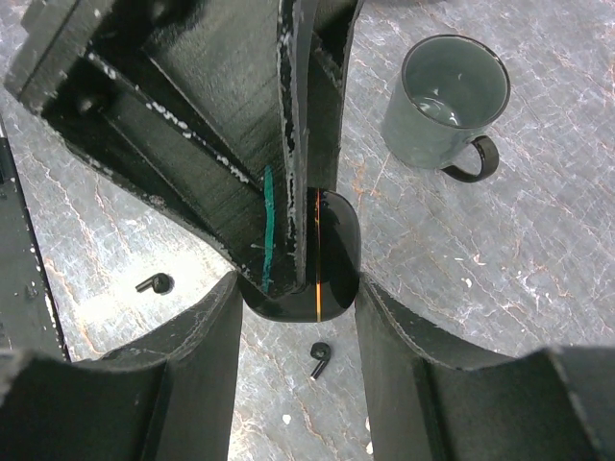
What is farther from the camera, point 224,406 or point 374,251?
point 374,251

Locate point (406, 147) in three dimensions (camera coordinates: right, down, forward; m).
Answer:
(0.094, -0.078, 0.348)

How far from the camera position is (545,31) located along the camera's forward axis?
0.43 m

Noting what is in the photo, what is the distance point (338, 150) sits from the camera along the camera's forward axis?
160mm

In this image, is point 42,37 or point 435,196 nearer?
point 42,37

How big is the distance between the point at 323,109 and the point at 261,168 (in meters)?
0.06

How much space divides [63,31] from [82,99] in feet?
0.06

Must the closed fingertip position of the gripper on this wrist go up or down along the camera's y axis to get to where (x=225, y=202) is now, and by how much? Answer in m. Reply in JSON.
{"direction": "up", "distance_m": 0.029}

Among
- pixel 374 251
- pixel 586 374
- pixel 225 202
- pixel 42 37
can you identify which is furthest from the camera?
pixel 374 251

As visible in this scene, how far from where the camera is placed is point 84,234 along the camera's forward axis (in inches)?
13.67

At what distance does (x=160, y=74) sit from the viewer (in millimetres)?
88

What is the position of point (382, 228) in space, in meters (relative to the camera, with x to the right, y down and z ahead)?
(0.074, -0.003, 0.359)

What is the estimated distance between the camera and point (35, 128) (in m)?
0.37

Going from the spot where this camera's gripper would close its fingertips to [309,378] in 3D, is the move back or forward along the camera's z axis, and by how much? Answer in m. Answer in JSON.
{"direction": "forward", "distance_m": 0.173}

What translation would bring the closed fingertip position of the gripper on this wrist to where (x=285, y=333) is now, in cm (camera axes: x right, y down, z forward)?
(-1.6, 6.9, 18.2)

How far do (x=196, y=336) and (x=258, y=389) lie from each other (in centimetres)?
25.6

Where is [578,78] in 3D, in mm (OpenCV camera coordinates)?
(301, -169, 411)

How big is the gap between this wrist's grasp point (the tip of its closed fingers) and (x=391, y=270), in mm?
216

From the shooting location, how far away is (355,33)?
416 mm

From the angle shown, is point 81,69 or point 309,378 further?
point 309,378

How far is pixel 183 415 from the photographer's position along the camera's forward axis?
2.84 inches

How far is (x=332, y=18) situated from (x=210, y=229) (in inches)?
3.44

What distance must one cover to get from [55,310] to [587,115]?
0.56 metres

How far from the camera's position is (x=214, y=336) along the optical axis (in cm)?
9.6

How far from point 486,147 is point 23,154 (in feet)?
1.40

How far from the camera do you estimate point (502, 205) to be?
36.9cm

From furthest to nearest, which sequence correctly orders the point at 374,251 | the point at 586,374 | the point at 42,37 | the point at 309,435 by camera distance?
the point at 374,251
the point at 309,435
the point at 42,37
the point at 586,374
